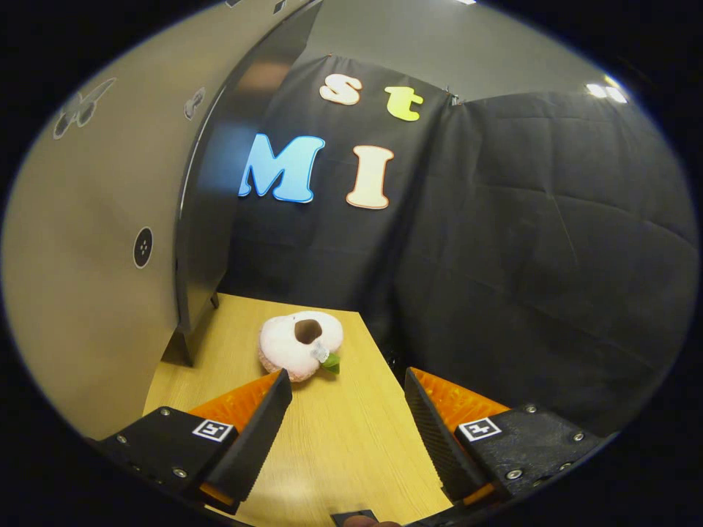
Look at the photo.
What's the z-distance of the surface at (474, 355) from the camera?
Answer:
634 mm
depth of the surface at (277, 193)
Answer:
770 mm
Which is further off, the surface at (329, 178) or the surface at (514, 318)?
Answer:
the surface at (329, 178)
